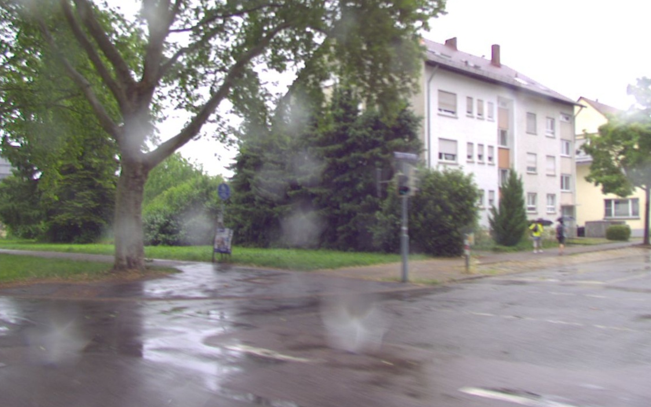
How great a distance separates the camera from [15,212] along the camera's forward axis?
48.3 m

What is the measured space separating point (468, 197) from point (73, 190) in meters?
34.2

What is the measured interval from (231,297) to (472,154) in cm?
2620

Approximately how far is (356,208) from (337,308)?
17750 mm

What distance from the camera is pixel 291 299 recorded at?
13.1 m

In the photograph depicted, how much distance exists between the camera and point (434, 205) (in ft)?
80.2

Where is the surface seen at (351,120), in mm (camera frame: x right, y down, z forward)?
(1305, -4222, 30436)

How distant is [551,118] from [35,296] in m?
39.3

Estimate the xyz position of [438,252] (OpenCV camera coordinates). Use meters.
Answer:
(4.77, 2.02, 24.64)

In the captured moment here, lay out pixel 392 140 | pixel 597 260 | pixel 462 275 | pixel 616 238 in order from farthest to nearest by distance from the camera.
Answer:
pixel 616 238, pixel 392 140, pixel 597 260, pixel 462 275

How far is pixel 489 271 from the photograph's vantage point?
1896 cm

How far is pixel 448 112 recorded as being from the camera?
3507 centimetres

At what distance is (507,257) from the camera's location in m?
26.8

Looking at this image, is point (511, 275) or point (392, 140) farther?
point (392, 140)

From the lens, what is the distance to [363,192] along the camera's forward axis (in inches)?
1129

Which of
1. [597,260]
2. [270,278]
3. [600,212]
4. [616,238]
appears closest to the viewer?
[270,278]

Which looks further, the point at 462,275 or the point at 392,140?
the point at 392,140

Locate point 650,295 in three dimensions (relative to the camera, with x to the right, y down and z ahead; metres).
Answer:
(6.82, 1.89, 12.45)

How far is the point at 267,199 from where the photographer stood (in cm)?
3265

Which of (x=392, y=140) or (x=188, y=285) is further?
(x=392, y=140)

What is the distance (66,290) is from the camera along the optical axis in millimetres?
14041

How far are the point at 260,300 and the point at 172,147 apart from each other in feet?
20.2

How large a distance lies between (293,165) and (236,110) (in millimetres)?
10842
